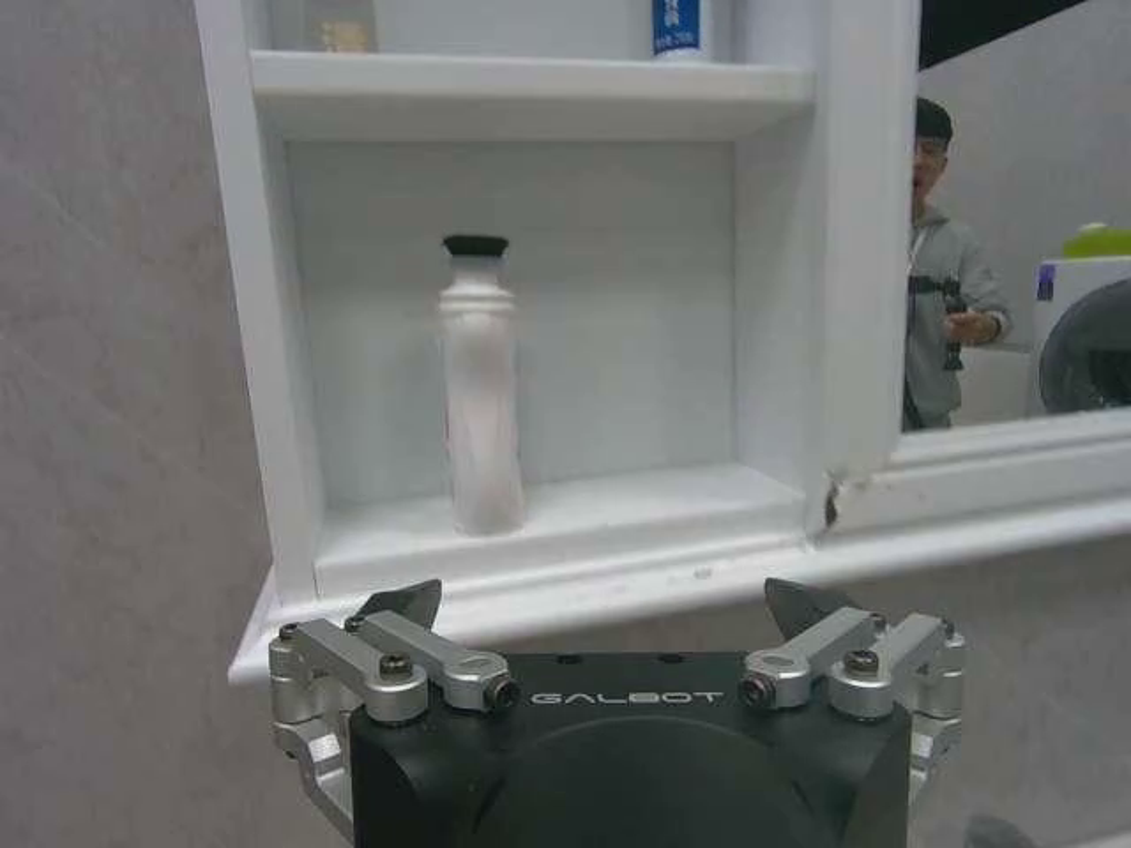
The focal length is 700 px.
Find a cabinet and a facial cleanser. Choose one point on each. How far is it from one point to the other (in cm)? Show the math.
Cabinet: at (532, 94), depth: about 32.0 cm
Facial cleanser: at (481, 386), depth: about 34.3 cm
Gap in the image plane: about 13.5 cm
Depth gap = 34.3 - 32.0 = 2.3 cm
Straight-line distance = sqrt(gap in the image plane^2 + depth gap^2) = sqrt(13.5^2 + 2.3^2) = 13.7 cm
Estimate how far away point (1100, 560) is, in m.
0.58
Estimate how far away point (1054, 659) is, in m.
0.59
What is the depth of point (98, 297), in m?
0.38
